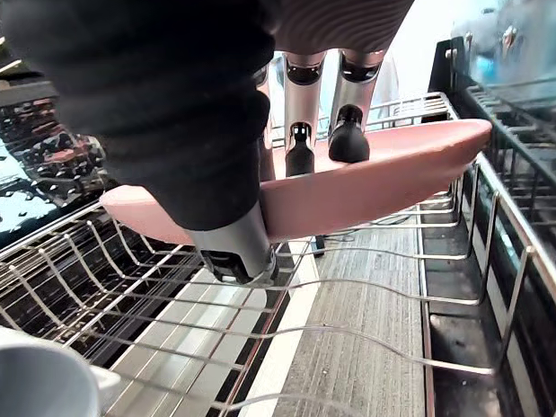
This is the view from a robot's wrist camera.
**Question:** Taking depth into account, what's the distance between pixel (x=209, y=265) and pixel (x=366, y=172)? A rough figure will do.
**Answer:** About 6 cm apart.

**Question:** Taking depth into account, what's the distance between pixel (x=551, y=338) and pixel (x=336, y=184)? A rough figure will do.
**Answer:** About 15 cm apart.

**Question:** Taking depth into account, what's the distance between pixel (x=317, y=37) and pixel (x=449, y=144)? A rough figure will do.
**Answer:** About 5 cm apart.

